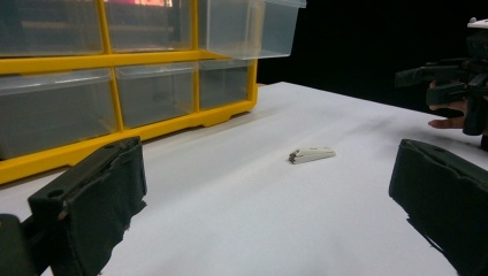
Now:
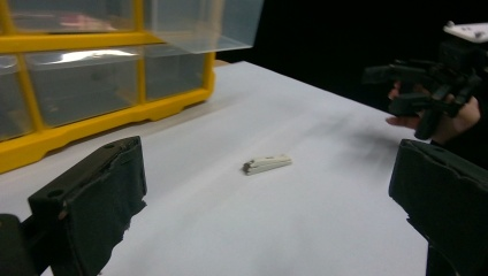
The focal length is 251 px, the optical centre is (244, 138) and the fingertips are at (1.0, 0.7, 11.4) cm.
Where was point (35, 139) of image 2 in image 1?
[117, 136]
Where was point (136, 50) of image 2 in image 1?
[193, 64]
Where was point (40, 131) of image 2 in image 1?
[121, 131]
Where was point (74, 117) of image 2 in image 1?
[145, 121]
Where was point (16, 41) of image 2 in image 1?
[112, 58]
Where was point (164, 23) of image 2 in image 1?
[215, 39]
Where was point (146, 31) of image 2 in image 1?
[201, 48]
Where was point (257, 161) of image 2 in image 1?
[302, 150]
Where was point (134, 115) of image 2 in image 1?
[190, 120]
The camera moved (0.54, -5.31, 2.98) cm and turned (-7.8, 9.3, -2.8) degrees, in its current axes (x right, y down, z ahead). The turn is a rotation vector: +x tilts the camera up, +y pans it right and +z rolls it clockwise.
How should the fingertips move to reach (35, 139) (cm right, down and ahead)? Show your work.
Match in image 1: (117, 136)
Lens distortion: small
With the camera's turn undone = (117, 136) rotated by (7.8, -9.3, 2.8) degrees = (60, 91)
Shift in y = 91 - 139 = -48 px
Pixels from centre = 91 - 138 = -47 px
Depth = (focal length * move down - pixels from centre * move ahead) / shift = (251 * (-5.31) - (-47) * 2.98) / (-48) = (-1332.81 - (-140.06)) / (-48) = -1192.75 / (-48) = 24.8 cm
Right of the camera: about -20.9 cm
Down from the camera: about 0.1 cm
From the fingertips = (right, down, depth) - fingertips = (-20.9, 0.1, 24.8) - (1.0, 0.7, 11.4) = (-21.9, -0.6, 13.4) cm
If I closed now, would that point be between the fingertips? no
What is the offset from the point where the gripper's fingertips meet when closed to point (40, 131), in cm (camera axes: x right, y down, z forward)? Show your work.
Match in image 1: (121, 131)
Lens distortion: small
With the camera's turn undone = (121, 131) rotated by (7.8, -9.3, 2.8) degrees = (64, 86)
Shift in y = 86 - 131 = -45 px
Pixels from centre = 86 - 138 = -52 px
Depth = (focal length * move down - pixels from centre * move ahead) / shift = (251 * (-5.31) - (-52) * 2.98) / (-45) = (-1332.81 - (-154.96)) / (-45) = -1177.85 / (-45) = 26.2 cm
Right of the camera: about -21.5 cm
Down from the camera: about -0.7 cm
From the fingertips = (right, down, depth) - fingertips = (-21.5, -0.7, 26.2) - (1.0, 0.7, 11.4) = (-22.5, -1.4, 14.8) cm
If I closed now, would that point be between the fingertips? no
